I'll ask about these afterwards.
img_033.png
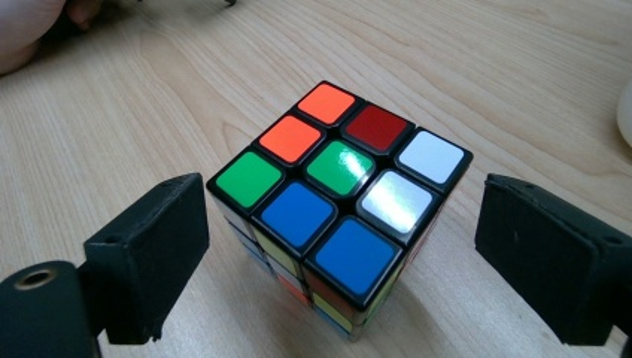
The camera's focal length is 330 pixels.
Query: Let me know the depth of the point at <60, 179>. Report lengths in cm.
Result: 16.9cm
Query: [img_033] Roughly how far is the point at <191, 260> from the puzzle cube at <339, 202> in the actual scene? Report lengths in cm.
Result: 4.0cm
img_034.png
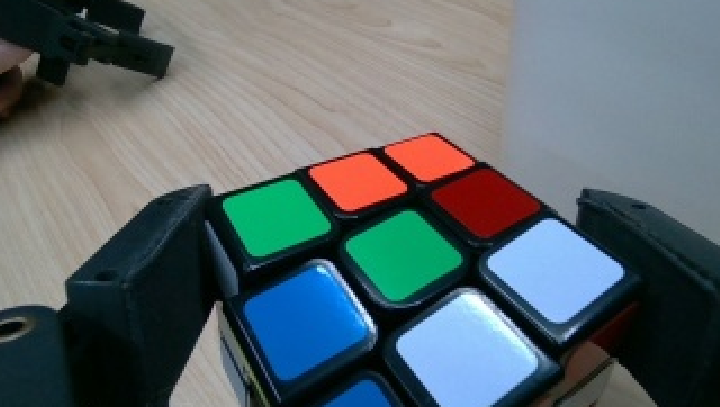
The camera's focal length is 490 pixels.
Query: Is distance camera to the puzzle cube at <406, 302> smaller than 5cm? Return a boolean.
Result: false
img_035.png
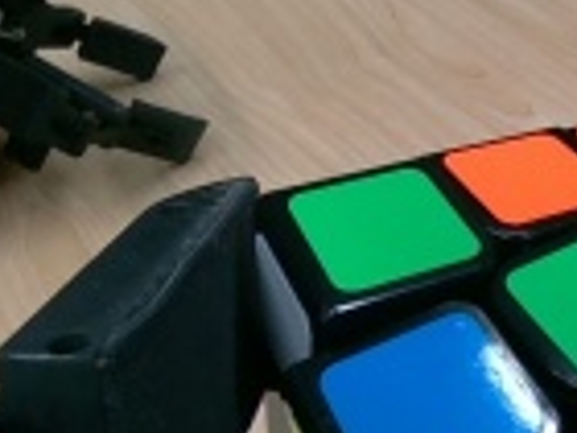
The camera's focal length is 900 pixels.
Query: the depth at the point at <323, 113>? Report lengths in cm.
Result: 47.4cm
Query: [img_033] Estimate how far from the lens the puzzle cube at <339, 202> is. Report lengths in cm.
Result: 8.1cm
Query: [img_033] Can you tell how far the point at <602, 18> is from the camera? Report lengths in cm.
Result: 21.5cm
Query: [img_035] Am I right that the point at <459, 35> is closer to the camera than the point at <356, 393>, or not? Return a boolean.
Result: false
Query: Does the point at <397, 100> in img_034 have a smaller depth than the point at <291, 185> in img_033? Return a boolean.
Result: false
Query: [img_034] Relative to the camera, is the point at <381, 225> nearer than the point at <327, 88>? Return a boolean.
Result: true
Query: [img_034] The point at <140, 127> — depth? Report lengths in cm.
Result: 31.8cm
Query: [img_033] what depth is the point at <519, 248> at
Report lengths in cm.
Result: 7.8cm
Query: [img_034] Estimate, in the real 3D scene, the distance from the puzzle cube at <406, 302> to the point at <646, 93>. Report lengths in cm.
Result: 10.4cm
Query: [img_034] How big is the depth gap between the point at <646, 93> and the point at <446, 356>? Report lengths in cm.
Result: 6.6cm
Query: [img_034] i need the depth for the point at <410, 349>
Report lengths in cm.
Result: 6.9cm
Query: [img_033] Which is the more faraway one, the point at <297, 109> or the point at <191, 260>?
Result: the point at <297, 109>
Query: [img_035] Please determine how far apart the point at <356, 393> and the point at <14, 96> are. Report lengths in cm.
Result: 35.8cm
